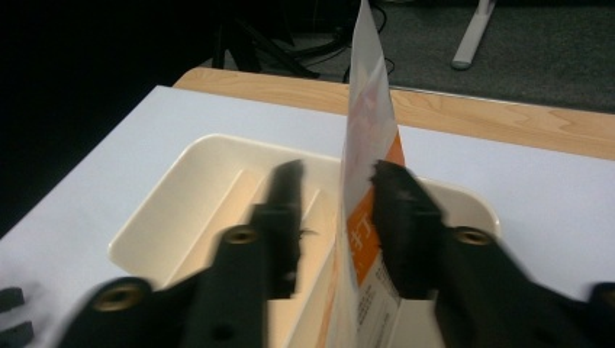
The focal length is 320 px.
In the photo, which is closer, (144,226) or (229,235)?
(229,235)

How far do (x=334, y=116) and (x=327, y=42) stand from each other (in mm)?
1300

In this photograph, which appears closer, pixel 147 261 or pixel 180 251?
pixel 147 261

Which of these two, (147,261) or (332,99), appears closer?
(147,261)

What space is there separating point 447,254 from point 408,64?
4.651 feet

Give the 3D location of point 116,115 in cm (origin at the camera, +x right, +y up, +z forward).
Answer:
(-62.2, 19.1, 102.5)

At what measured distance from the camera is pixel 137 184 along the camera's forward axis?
395 mm

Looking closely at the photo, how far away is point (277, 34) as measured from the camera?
144.0cm

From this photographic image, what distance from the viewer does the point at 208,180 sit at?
0.286 m

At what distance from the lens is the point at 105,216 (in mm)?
376

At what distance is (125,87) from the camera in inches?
40.85

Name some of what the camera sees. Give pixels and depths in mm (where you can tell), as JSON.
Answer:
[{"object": "tray", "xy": [174, 196], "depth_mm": 262}, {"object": "packet", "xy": [367, 109]}]

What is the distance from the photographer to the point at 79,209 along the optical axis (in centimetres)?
39.7

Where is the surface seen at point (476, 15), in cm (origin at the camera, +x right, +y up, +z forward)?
(72.8, 68.1, 134.4)

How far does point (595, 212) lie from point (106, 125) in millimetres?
1164

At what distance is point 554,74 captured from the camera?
1.110 metres

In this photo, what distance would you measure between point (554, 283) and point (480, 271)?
0.224 m

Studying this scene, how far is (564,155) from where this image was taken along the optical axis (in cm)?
27.6
